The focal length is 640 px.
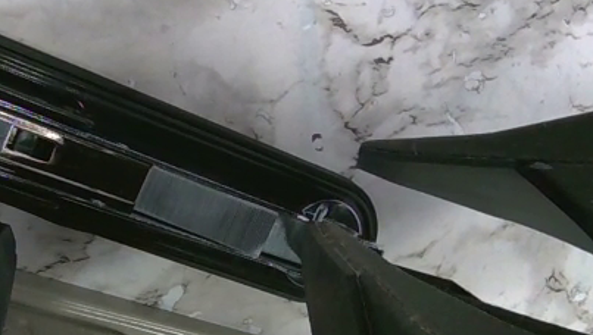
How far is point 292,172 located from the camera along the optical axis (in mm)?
185

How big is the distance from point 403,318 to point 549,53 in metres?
0.17

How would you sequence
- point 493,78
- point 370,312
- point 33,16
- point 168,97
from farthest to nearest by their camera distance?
1. point 493,78
2. point 168,97
3. point 33,16
4. point 370,312

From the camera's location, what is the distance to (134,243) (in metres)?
0.16

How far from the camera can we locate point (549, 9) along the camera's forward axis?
231 mm

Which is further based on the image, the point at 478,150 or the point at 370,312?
the point at 478,150

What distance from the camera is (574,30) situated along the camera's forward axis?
0.787 feet

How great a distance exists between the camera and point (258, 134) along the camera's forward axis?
0.614 feet

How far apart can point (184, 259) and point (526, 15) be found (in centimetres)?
14.1

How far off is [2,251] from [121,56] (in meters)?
0.06

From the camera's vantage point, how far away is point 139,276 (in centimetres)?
18.0

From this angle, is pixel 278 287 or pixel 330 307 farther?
pixel 278 287

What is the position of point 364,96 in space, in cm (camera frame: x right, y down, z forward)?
(2.0, -2.2, 20.2)

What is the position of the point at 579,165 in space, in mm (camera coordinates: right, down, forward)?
(55, -1, 137)

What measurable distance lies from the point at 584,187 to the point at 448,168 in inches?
1.16

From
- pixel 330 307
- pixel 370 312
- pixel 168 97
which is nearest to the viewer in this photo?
pixel 370 312

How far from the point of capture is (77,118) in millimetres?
135

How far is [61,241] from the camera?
165 mm

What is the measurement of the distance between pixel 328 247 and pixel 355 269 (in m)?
0.01

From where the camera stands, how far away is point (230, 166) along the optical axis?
0.548 feet

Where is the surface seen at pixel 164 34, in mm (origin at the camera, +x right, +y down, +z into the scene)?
(-35, -35, 164)

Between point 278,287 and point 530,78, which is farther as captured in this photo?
point 530,78

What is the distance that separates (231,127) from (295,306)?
0.220 ft
